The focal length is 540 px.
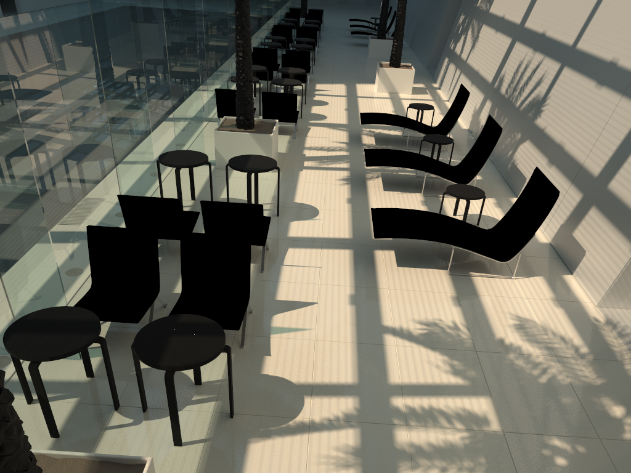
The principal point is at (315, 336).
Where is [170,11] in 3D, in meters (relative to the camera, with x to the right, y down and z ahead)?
(-2.23, -5.00, 8.26)

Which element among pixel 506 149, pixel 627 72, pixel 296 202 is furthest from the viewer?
pixel 506 149

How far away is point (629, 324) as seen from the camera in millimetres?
6046

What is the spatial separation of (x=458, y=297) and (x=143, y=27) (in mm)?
5701

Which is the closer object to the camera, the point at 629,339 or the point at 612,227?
the point at 629,339

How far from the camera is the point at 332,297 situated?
20.2 ft

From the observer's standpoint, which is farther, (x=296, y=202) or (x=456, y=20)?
(x=456, y=20)

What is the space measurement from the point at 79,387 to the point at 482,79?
462 inches

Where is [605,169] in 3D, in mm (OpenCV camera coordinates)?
(3678, -2124, 6816)

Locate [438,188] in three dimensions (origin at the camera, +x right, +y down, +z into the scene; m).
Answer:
(2.12, -2.55, 9.26)

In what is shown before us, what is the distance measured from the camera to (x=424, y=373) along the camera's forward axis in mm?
5137

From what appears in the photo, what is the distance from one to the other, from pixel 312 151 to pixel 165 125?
299 cm

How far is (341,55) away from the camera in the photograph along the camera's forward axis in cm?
2043

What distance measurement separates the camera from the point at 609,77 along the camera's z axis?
7.26m

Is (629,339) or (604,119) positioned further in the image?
(604,119)

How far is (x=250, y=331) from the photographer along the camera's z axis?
5.54 meters

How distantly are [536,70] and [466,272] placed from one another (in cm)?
528

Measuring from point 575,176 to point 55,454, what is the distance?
24.0ft

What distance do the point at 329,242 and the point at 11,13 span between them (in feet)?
87.3

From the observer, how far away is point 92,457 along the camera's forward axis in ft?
10.8

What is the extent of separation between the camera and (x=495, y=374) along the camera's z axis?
5.19m

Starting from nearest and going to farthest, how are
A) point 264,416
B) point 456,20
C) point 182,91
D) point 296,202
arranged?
point 264,416, point 296,202, point 182,91, point 456,20

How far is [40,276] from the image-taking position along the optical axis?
449 cm
